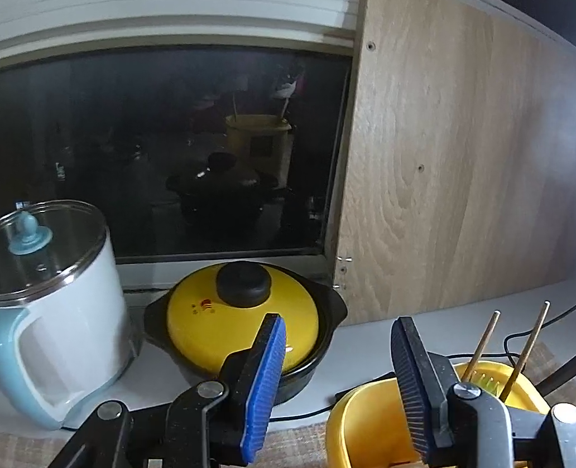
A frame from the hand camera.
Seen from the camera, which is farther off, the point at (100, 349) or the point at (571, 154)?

It's the point at (571, 154).

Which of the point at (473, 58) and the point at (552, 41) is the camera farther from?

Farther: the point at (552, 41)

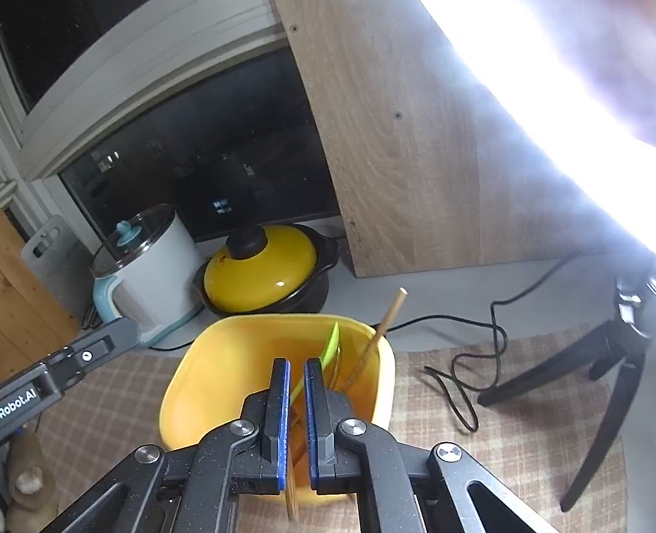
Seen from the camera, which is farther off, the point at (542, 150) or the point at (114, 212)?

It's the point at (114, 212).

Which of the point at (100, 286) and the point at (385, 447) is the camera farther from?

Farther: the point at (100, 286)

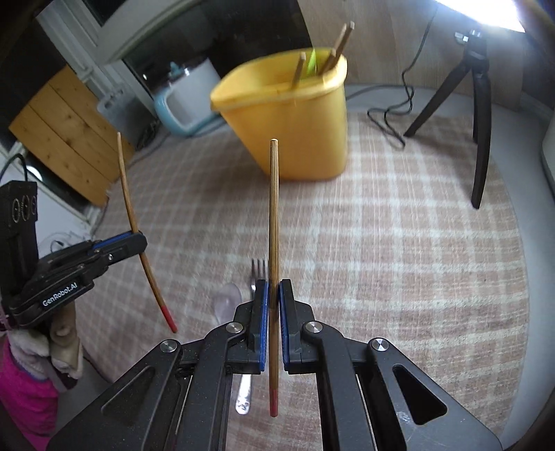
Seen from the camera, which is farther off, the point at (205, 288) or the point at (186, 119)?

It's the point at (186, 119).

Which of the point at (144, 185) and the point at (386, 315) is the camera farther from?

Farther: the point at (144, 185)

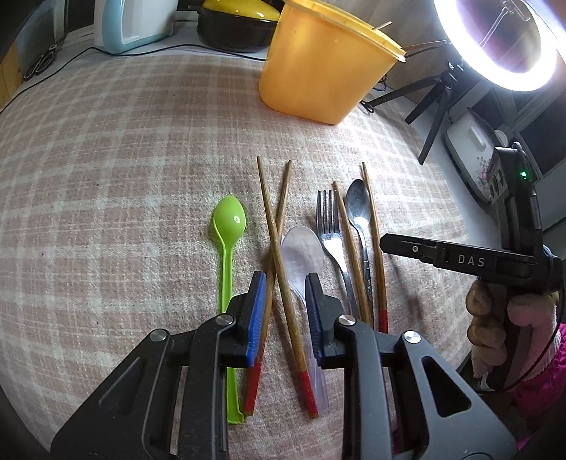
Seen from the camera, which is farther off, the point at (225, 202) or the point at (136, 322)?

It's the point at (225, 202).

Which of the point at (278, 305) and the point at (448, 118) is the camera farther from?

Farther: the point at (448, 118)

